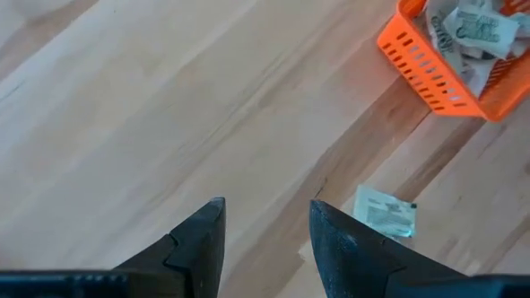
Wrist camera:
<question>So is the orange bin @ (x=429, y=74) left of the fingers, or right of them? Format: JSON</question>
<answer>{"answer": "right"}</answer>
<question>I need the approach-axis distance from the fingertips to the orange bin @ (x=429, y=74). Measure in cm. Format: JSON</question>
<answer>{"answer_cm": 14.0}</answer>
